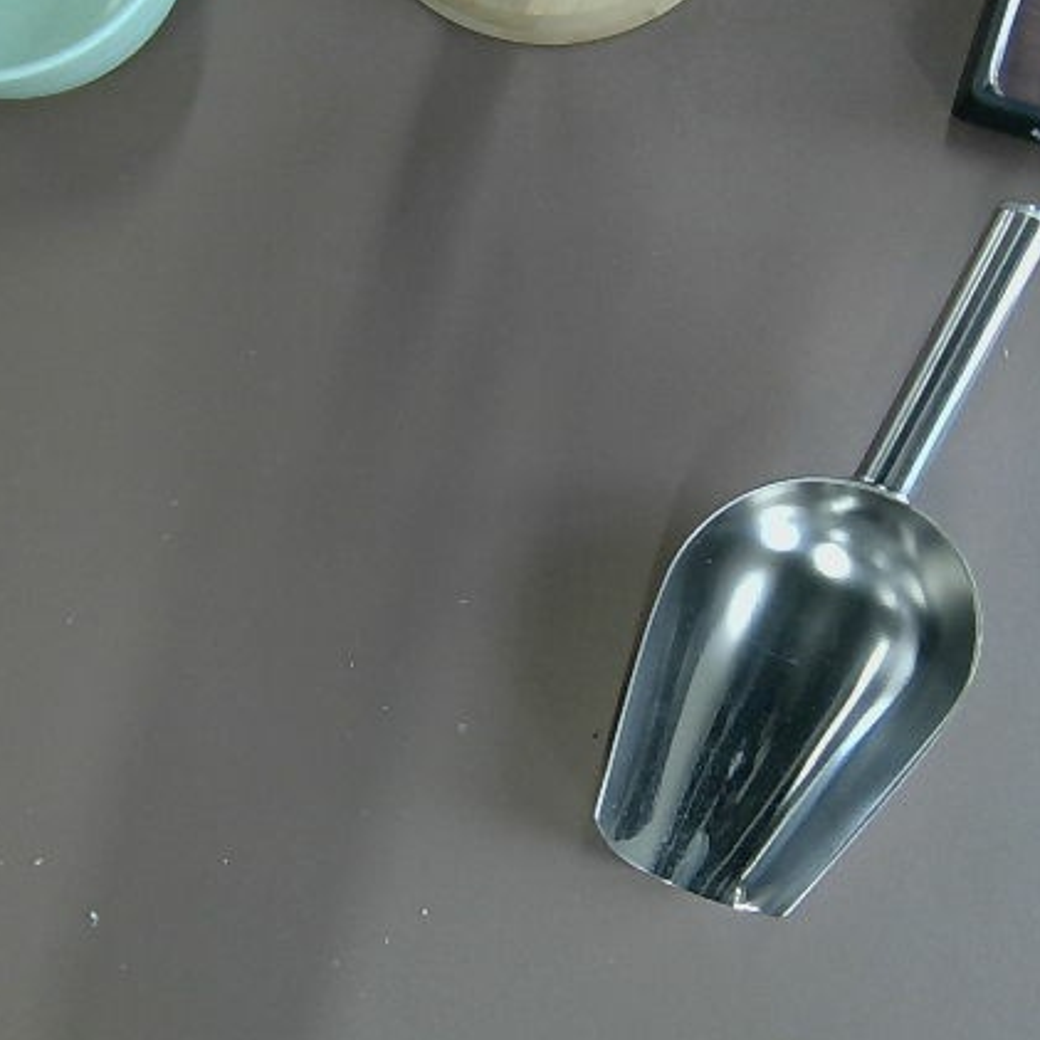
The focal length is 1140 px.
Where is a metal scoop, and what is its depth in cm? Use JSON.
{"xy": [804, 665], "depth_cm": 36.2}
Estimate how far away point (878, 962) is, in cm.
38.3
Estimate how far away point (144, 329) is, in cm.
39.8
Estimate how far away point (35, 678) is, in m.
0.395
